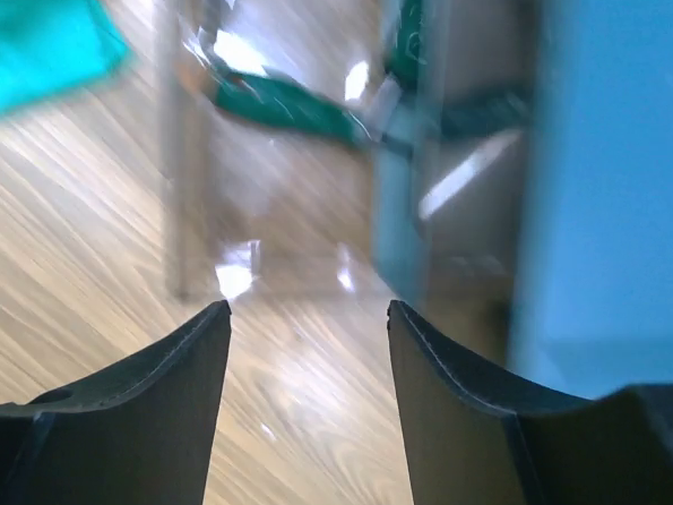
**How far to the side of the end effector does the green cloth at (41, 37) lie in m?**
0.130 meters to the left, more or less.

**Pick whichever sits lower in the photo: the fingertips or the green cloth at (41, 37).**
The fingertips are lower in the photo.

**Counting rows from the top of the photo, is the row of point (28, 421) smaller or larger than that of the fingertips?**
The row number is larger for point (28, 421).

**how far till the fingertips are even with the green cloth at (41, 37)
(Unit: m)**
0.134 meters along the approach axis.

